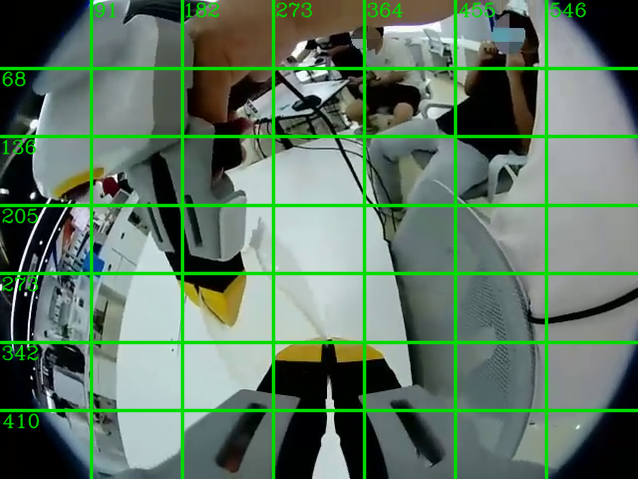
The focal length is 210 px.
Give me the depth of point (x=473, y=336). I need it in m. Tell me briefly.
It's 0.201 metres away.
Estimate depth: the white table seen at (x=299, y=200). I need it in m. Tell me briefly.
Approximately 0.553 metres.
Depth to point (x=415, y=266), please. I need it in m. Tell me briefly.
Roughly 0.327 metres.
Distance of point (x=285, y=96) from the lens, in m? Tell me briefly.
Approximately 0.687 metres.
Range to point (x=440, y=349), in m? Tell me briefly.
About 0.248 metres.
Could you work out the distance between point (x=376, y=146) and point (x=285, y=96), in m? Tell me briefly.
My estimate is 0.513 metres.
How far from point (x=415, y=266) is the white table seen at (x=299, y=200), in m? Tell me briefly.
About 0.349 metres apart.
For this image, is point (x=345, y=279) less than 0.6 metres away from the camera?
Yes.
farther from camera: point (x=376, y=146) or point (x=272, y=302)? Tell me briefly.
Point (x=376, y=146) is the more distant one.
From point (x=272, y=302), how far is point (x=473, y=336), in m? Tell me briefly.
approx 0.365 metres
